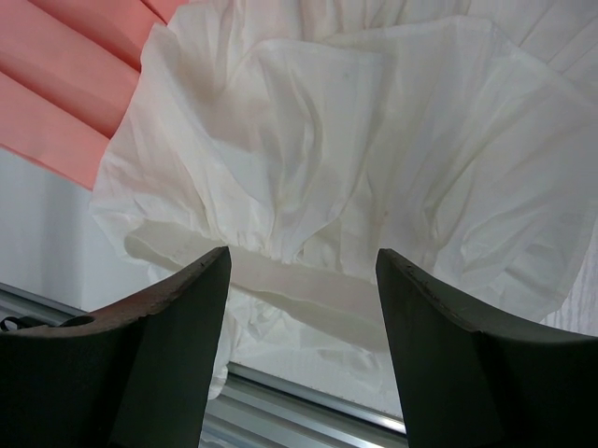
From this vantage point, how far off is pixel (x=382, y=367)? 31.6 cm
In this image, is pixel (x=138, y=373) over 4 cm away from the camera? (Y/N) Y
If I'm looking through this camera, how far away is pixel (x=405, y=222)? 26.7 cm
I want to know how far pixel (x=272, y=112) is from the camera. 27.0 cm
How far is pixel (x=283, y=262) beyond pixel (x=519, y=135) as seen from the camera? 5.8 cm
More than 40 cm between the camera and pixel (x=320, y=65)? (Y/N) N
